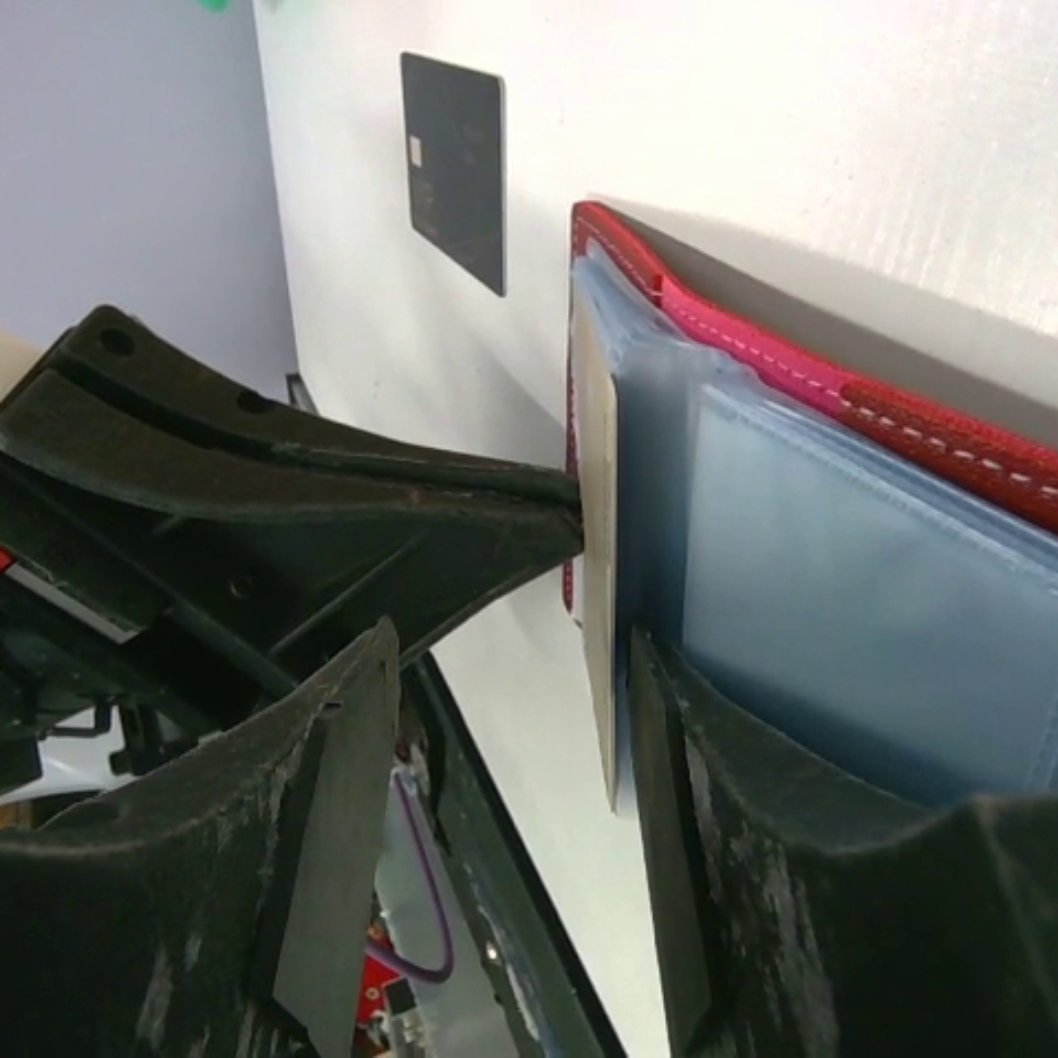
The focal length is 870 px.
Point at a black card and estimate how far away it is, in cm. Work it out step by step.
Location: (455, 142)
Opposite edges: (451, 65), (458, 263)
Apparent size = √((458 − 451)² + (263 − 65)²) = 198 px
Real size ≈ 5.3 cm
Distance = focal length × real size ÷ apparent size = 870 × 5.3 ÷ 198 = 23.3 cm
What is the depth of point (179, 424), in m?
0.191
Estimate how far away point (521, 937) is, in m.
0.367
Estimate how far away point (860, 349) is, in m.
0.116
